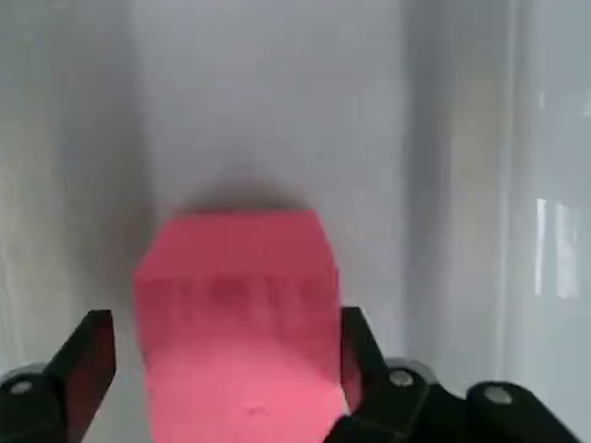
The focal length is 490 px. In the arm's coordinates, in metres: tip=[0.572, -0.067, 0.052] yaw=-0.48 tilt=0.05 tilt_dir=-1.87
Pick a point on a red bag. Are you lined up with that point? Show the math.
Red bag: pixel (235, 313)
Spot straight below the gripper: (228, 321)
Gap right in the image ≈ 0.003 m
Gap up in the image ≈ 0.016 m
Image right, in the arm's axes = (cos(yaw), sin(yaw)) = (cos(-0.48), sin(-0.48)) = (0.887, -0.462)
Image up, in the arm's axes = (-sin(yaw), cos(yaw)) = (0.462, 0.887)
Move = gap right × image right + gap up × image up = 0.003 × (0.887, -0.462) + 0.016 × (0.462, 0.887) = (0.010, 0.013) m
Target = tip + move = (0.572, -0.067) + (0.010, 0.013) = (0.582, -0.054) m
Length of the move = √(0.010² + 0.013²) = 0.016 m
Lined up (within 0.02 m)? 0.016 < 0.02, so yes
